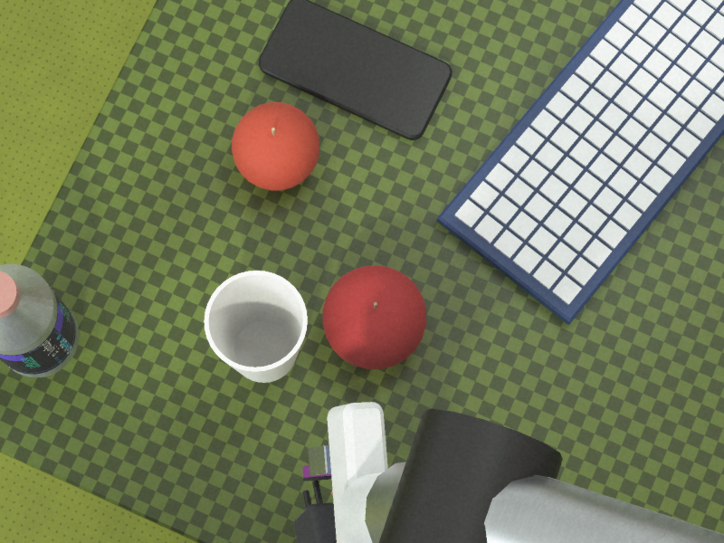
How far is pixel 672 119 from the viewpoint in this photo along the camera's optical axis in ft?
4.096

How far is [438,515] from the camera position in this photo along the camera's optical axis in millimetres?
859

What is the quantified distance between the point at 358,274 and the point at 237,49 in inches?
9.07

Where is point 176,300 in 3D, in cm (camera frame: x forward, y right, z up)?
(122.7, -14.2, -2.2)

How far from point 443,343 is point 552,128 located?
0.189 metres

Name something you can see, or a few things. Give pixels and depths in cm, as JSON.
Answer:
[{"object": "cup", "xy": [256, 324], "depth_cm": 121.8}, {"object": "keyboard", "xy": [599, 152], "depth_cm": 124.2}]

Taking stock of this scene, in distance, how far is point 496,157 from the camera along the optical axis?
1241 millimetres

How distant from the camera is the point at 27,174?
209.9cm

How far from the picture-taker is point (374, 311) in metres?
1.152

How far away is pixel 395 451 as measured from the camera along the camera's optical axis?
3.937 ft

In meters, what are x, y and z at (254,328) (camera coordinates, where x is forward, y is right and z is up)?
(1.218, -0.082, -0.044)

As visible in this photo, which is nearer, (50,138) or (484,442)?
(484,442)

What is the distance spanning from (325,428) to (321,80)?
275 millimetres

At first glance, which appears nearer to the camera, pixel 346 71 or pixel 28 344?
pixel 28 344

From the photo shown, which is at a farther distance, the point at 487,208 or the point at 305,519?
the point at 487,208

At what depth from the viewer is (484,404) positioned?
1.209 meters

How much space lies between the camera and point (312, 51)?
49.87 inches

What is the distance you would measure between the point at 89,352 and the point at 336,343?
19.6 centimetres
